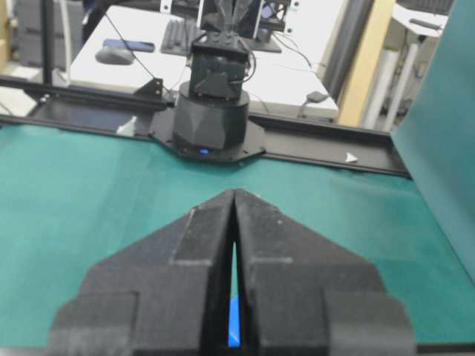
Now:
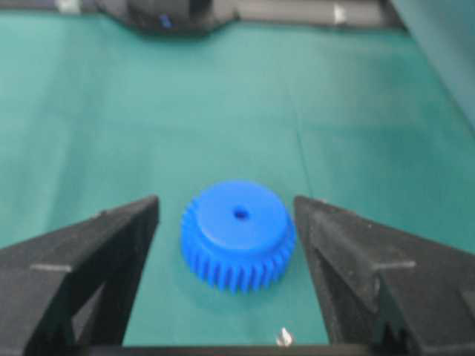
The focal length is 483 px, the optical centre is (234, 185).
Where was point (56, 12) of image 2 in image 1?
[113, 133]
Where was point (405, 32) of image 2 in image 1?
[409, 179]
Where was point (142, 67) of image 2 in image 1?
[181, 185]
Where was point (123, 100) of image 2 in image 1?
[162, 210]
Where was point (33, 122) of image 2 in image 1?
[87, 220]
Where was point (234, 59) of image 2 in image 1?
[258, 186]
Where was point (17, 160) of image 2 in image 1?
[70, 250]
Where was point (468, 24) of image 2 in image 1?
[460, 177]
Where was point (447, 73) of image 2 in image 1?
[442, 216]
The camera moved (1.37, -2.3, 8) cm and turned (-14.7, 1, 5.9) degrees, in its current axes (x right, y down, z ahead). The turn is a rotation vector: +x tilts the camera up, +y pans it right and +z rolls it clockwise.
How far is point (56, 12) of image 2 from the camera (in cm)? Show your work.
Same point in image 1: (113, 133)
Lens distortion: small
With the camera's turn undone = (113, 133) rotated by (14.7, -1, -5.9) degrees = (85, 15)
Shift in x = 85 − 56 = 29 px
Pixels from centre = 85 − 234 = -149 px
Depth = (focal length × move right − pixels from centre × move ahead) ÷ shift = (483 × 1.37 − (-149) × 8) ÷ 29 = (661.71 − (-1192)) ÷ 29 = 1853.71 ÷ 29 = 63.9 cm
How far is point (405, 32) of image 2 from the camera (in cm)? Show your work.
Same point in image 1: (409, 179)
Lens distortion: small
With the camera's turn undone = (409, 179) rotated by (14.7, -1, -5.9) degrees = (398, 34)
Shift in x = 398 − 405 = -7 px, too small to triangulate
Depth ≈ 71.1 cm
